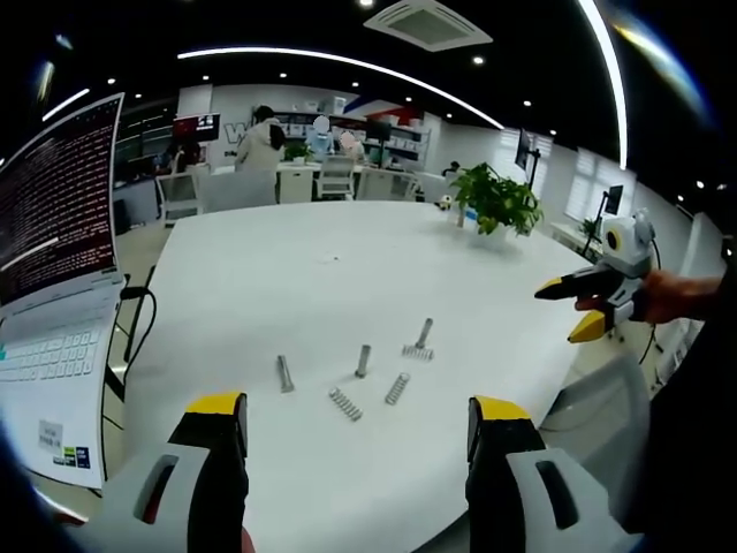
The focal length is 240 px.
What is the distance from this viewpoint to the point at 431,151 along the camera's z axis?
20.639ft

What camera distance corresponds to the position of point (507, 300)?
56.9 cm

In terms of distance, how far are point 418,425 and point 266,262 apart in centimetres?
50.0

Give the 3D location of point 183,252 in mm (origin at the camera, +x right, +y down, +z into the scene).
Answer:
(-529, -100, 571)

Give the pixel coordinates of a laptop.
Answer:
[59,288]

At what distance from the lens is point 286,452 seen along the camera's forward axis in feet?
0.72

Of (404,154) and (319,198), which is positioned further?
(404,154)

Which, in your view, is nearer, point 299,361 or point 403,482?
point 403,482

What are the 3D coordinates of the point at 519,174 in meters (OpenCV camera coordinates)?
(3.775, -2.706, 4.507)

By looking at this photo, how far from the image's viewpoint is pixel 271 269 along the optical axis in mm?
552

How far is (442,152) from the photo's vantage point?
21.031 feet

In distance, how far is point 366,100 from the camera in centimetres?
497.6

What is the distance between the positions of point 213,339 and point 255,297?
13.1cm

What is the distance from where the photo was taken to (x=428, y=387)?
1.065 feet

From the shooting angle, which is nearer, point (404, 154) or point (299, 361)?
point (299, 361)

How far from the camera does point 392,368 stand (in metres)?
0.35

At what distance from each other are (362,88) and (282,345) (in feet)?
22.24

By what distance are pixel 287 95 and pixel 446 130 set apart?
15.420 feet
